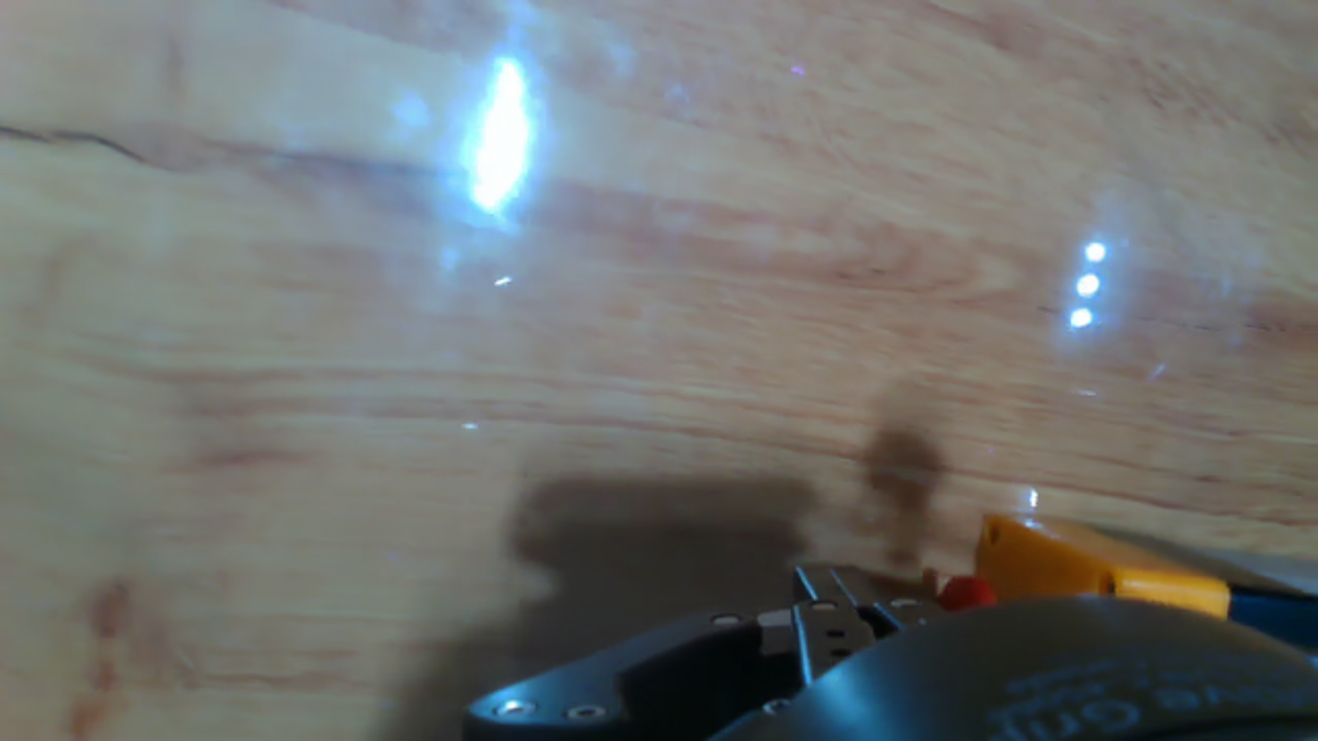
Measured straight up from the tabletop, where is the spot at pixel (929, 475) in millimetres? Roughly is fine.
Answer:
0
